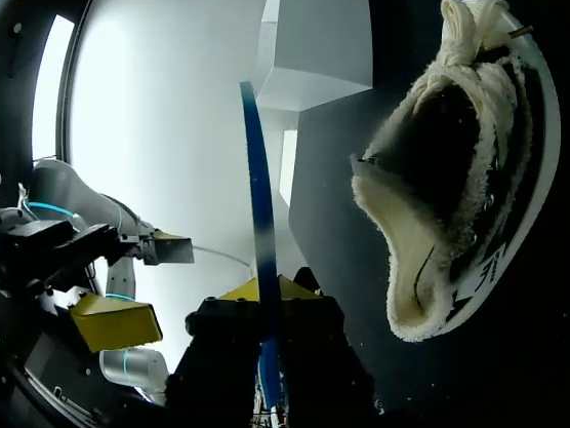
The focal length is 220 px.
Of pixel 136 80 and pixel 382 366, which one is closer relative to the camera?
pixel 382 366

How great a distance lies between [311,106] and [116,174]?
5.195 ft

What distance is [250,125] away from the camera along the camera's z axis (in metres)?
0.093

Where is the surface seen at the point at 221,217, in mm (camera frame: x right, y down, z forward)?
(-472, 25, 1579)

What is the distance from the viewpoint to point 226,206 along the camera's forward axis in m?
1.557

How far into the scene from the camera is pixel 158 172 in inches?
53.19

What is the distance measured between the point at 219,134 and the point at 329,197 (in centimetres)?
118.9

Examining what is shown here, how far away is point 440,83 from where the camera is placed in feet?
0.231

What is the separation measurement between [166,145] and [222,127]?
0.424 meters

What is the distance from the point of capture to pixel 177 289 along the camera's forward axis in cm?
168.9

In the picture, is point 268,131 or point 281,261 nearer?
point 268,131

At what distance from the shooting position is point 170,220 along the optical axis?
1.500 metres

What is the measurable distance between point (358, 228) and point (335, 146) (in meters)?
0.160

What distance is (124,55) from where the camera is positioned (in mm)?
927

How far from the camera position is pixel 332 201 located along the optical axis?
0.397 metres

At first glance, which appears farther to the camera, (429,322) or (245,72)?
(245,72)

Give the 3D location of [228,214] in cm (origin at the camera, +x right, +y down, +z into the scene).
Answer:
(-42.5, 0.2, 158.2)
